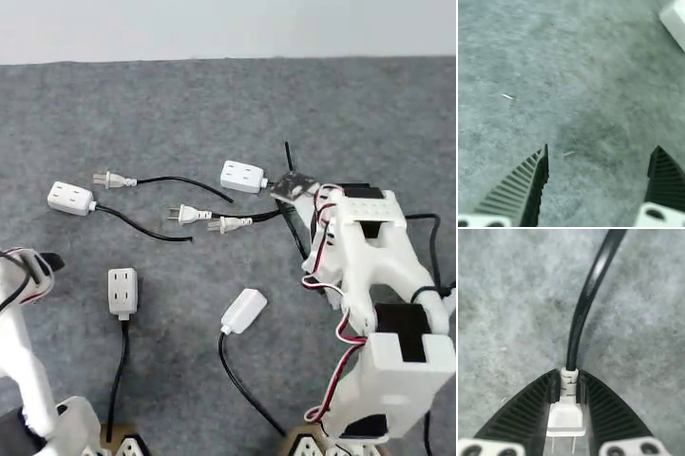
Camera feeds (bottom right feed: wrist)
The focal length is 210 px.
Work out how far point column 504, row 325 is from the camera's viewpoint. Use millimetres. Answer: Looks like 117 mm.
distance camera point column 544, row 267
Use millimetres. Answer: Looks like 103 mm.
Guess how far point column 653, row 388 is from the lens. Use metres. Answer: About 0.129 m.
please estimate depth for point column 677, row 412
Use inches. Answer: It's roughly 5.4 in from the lens.
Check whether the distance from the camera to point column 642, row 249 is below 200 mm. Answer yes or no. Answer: Yes.
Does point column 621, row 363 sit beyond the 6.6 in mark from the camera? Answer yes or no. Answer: No.
